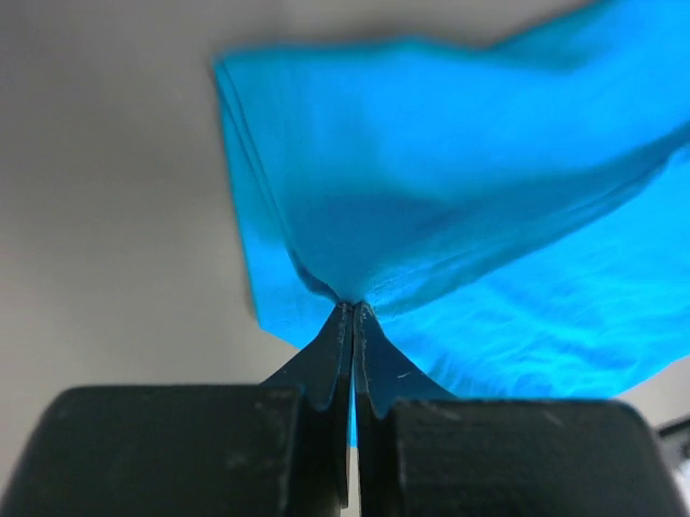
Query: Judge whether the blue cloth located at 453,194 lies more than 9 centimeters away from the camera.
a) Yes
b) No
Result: a
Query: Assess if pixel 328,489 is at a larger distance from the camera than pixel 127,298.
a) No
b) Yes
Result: a
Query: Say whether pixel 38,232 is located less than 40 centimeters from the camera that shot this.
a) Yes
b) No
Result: a
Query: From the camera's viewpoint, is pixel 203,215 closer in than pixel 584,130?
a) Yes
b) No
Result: a
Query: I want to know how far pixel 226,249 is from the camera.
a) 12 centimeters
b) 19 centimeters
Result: b
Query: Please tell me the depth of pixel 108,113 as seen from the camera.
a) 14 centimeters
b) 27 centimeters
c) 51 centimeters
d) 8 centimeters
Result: a
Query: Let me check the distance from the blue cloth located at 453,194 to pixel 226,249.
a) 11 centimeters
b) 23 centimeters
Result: a
